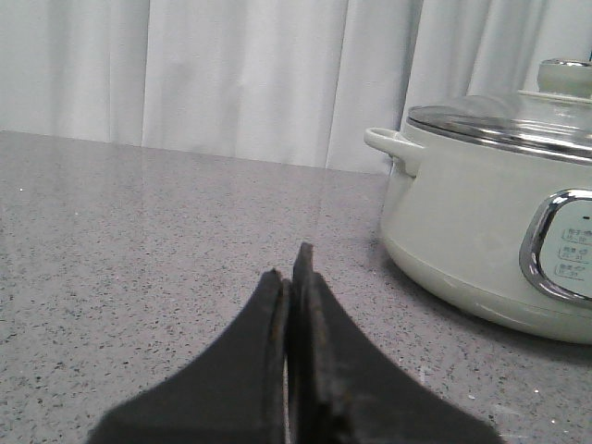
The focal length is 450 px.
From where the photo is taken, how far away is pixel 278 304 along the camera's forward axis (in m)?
0.11

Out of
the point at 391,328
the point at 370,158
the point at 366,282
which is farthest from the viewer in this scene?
the point at 370,158

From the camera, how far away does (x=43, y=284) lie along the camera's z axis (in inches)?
12.63

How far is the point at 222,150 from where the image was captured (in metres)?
0.78

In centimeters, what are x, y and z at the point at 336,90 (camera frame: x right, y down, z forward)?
(6.5, -18.2, 74.4)

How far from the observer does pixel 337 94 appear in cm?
74.5

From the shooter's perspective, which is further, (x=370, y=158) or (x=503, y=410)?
(x=370, y=158)

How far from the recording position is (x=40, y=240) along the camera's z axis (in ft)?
1.27

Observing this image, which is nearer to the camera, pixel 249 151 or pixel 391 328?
pixel 391 328

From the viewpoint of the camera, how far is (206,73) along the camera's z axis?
73.6 cm

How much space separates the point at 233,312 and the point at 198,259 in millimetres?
87

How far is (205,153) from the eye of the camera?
78.2cm

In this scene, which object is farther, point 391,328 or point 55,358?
point 391,328

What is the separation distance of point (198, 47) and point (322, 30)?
198mm

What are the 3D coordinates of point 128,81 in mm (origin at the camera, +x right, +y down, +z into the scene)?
(-272, -193, 737)

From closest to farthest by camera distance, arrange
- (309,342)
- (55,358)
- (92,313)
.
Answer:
(309,342) < (55,358) < (92,313)

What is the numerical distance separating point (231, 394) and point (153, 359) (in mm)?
216

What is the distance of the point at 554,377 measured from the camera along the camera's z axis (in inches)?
11.19

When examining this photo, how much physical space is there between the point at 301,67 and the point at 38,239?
0.49 m

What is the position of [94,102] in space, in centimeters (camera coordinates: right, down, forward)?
(-33.4, -16.4, 75.5)

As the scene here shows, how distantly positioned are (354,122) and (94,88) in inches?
16.95

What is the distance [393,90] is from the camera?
749 millimetres

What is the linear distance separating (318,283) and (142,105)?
28.03 inches
